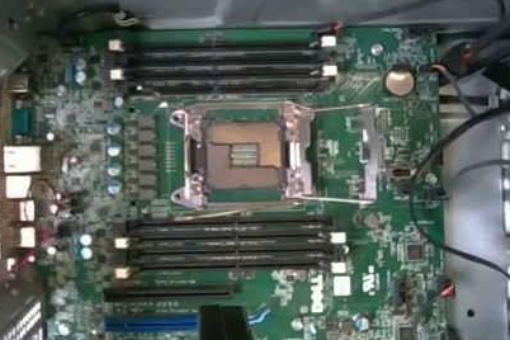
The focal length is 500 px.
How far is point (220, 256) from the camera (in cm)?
35.8
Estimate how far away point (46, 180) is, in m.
0.361
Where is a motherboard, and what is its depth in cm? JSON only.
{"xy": [192, 168], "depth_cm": 36.1}
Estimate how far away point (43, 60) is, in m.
0.365
